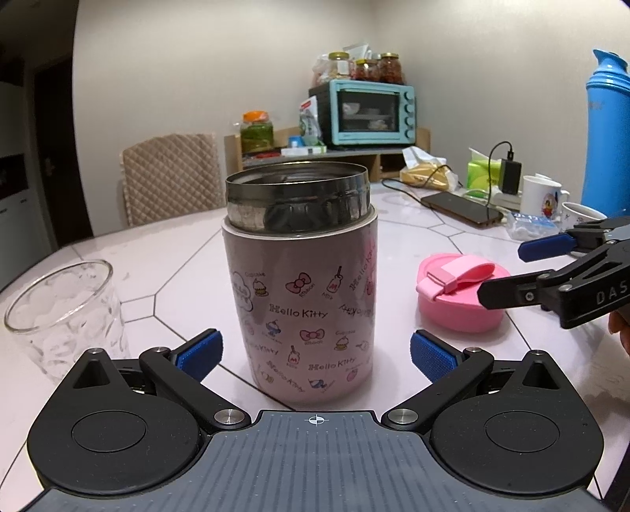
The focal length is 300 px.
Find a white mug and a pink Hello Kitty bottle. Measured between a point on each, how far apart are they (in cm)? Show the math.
White mug: pixel (543, 194), depth: about 38.4 cm
Pink Hello Kitty bottle: pixel (300, 223), depth: about 12.4 cm
Difference in the image plane: about 40.4 cm
Depth difference = 38.4 - 12.4 = 26.0 cm
Straight-line distance = sqrt(difference in the image plane^2 + depth difference^2) = sqrt(40.4^2 + 26.0^2) = 48.0 cm
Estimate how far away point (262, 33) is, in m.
1.064
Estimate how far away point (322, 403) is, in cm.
16.6
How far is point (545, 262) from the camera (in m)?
0.300
